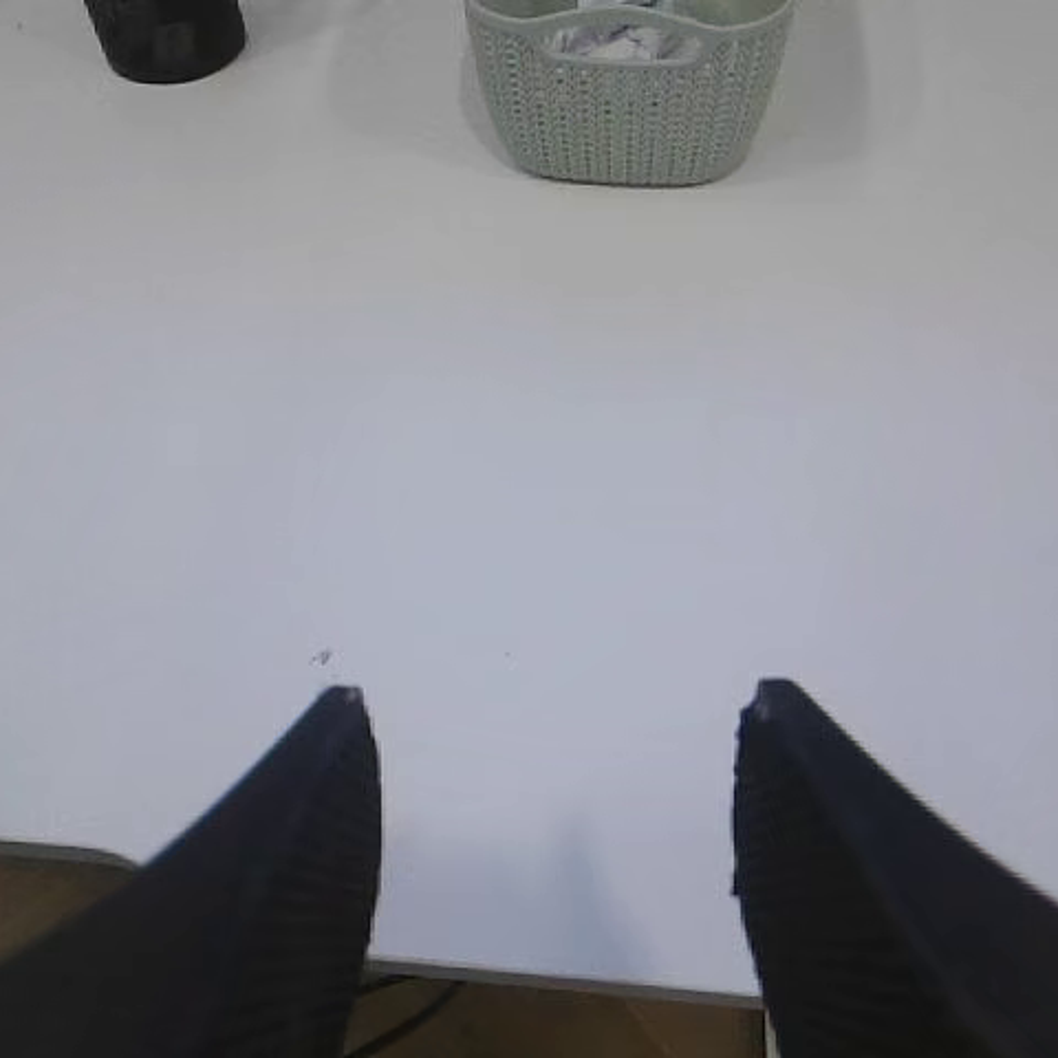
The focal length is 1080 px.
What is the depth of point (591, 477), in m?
0.432
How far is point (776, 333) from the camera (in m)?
0.477
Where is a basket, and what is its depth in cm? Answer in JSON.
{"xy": [627, 100], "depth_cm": 48.6}
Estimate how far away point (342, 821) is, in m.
0.100
